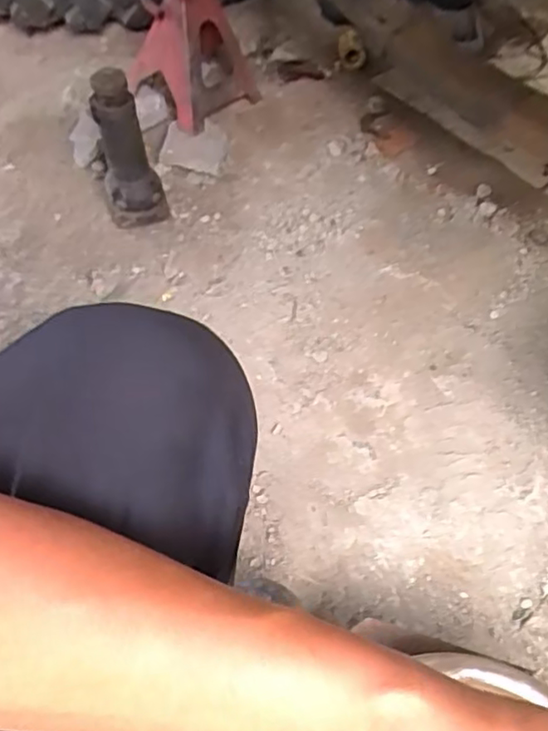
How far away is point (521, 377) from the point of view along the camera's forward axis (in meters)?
0.792

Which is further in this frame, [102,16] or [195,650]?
[102,16]

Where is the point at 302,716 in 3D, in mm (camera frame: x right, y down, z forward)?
(11, 139, 223)

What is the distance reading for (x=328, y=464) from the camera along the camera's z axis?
0.750 metres

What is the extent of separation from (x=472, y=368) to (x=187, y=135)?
0.585 meters

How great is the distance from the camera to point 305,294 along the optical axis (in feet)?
2.957

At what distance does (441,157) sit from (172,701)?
3.125 ft

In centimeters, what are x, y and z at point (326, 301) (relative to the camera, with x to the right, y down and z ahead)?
(7.8, -8.2, 89.5)

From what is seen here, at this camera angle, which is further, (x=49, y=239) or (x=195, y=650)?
(x=49, y=239)

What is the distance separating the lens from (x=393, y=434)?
773 millimetres

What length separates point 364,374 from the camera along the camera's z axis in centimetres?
82.4

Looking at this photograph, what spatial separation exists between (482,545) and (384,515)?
12.0 cm

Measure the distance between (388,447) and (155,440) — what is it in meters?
0.527

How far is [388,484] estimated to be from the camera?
0.732 metres

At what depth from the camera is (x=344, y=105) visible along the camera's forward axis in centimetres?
108.9

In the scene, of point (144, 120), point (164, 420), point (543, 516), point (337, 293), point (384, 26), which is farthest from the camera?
point (144, 120)

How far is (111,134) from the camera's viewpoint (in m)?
0.895

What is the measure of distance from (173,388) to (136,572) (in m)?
0.086

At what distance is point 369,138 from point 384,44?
0.845 ft

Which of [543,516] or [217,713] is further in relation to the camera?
[543,516]

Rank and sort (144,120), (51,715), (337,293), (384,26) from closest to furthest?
1. (51,715)
2. (384,26)
3. (337,293)
4. (144,120)

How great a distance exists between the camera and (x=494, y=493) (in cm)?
70.8

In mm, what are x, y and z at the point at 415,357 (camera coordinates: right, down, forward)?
(192, -6, 828)
